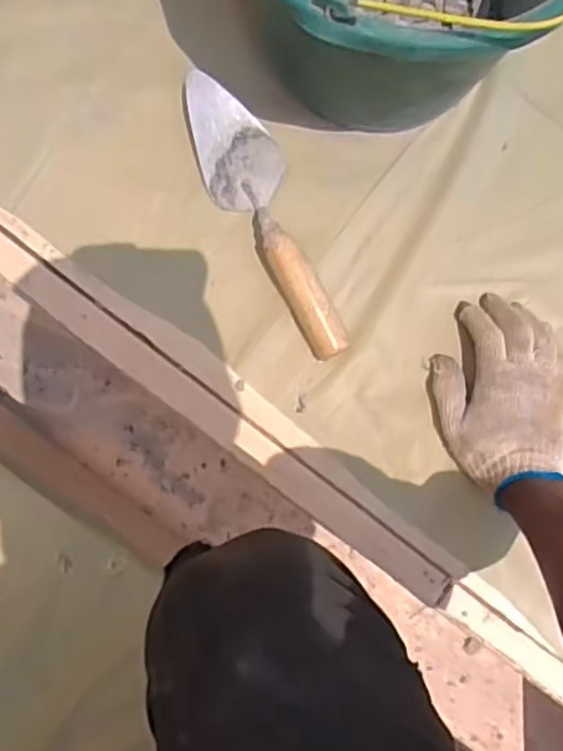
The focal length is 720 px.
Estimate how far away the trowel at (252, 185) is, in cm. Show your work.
Opposite edges: (192, 68), (336, 355)
Real size ≈ 28.5 cm
Apparent size = √((336 − 192)² + (355 − 68)²) = 321 px
Distance from the camera = focal length × real size / apparent size = 720 × 28.5 / 321 = 63.9 cm
